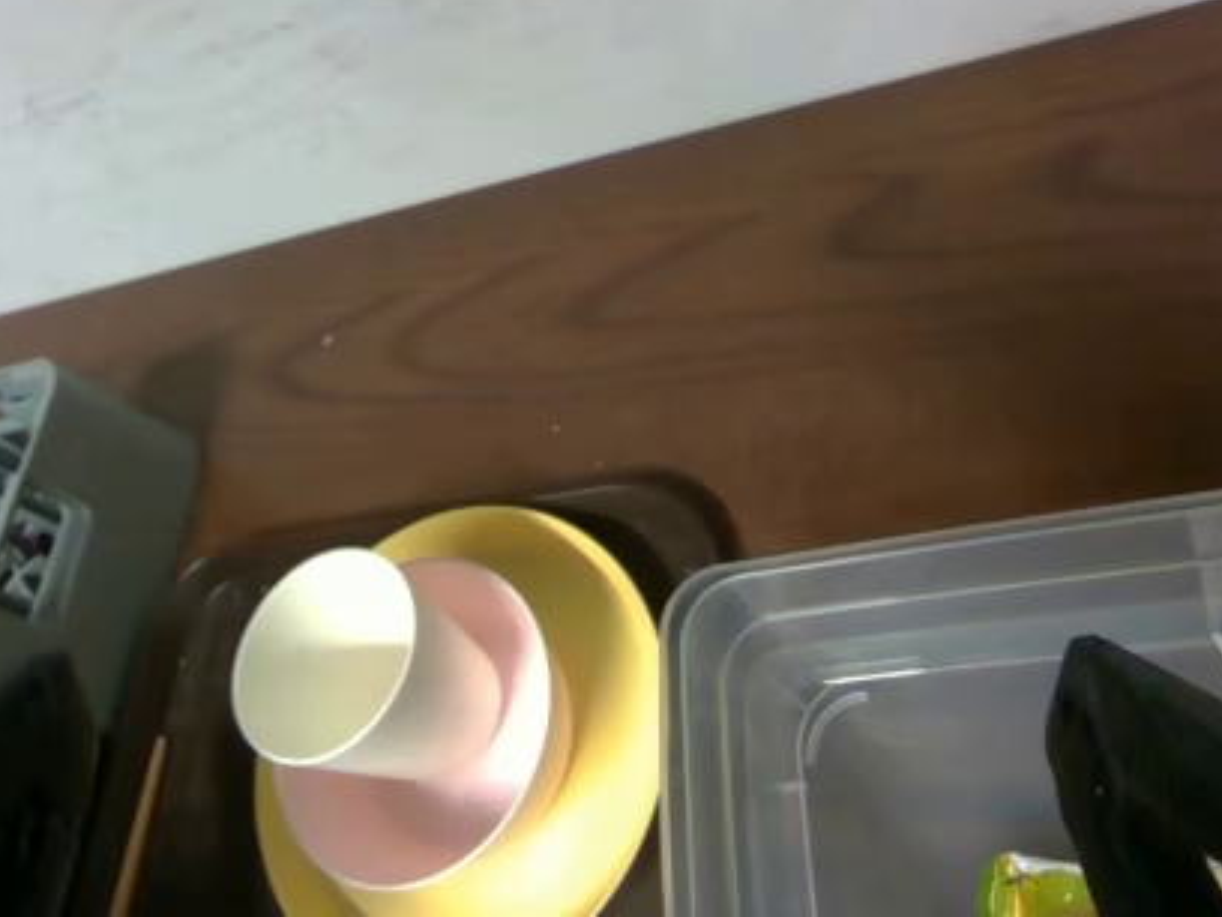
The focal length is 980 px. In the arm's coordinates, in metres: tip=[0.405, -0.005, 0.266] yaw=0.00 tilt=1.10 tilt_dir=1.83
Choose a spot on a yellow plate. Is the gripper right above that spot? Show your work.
Yellow plate: at (549, 870)
Where the gripper would land: below the picture
Gap right in the picture ~ -0.127 m
Gap up in the picture ~ 0.028 m
Picture right, in the arm's axes = (cos(yaw), sin(yaw)) = (cos(0.00), sin(0.00)) = (1.000, 0.000)
Picture up, in the arm's axes = (-sin(yaw), cos(yaw)) = (0.000, 1.000)
Move = gap right * picture right + gap up * picture up = -0.127 * (1.000, 0.000) + 0.028 * (0.000, 1.000) = (-0.127, 0.028) m
Goal = tip + move = (0.405, -0.005) + (-0.127, 0.028) = (0.278, 0.023) m
Distance to move = sqrt((-0.127)**2 + 0.028**2) = 0.130 m
Lined up (within 0.02 m)? 0.130 >= 0.02, so no
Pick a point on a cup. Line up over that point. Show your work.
Cup: at (363, 675)
Where the gripper would land: below the picture
Gap right in the picture ~ -0.163 m
Gap up in the picture ~ 0.081 m
Picture right, in the arm's axes = (cos(yaw), sin(yaw)) = (cos(0.00), sin(0.00)) = (1.000, 0.000)
Picture up, in the arm's axes = (-sin(yaw), cos(yaw)) = (0.000, 1.000)
Move = gap right * picture right + gap up * picture up = -0.163 * (1.000, 0.000) + 0.081 * (0.000, 1.000) = (-0.163, 0.081) m
Goal = tip + move = (0.405, -0.005) + (-0.163, 0.081) = (0.242, 0.076) m
Distance to move = sqrt((-0.163)**2 + 0.081**2) = 0.182 m
Already lined up (within 0.02 m)? 0.182 >= 0.02, so no
